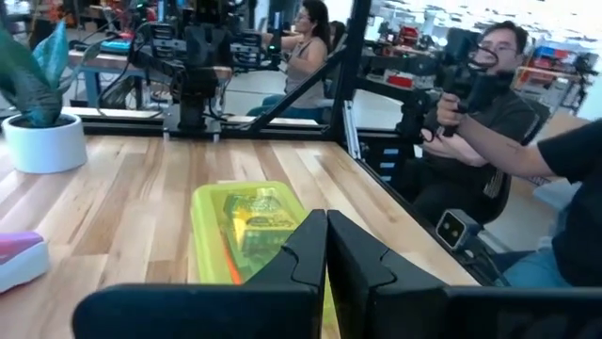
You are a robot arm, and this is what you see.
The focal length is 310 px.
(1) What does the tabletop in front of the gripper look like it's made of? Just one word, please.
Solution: Wood
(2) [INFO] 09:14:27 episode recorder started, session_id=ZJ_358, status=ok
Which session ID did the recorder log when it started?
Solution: The recorder logged the session ID ZJ_358.
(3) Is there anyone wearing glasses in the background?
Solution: Yes, the seated man in the dark shirt is wearing glasses.
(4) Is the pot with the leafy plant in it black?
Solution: No, it's white.
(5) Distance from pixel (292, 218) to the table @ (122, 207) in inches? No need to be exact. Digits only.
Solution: 10
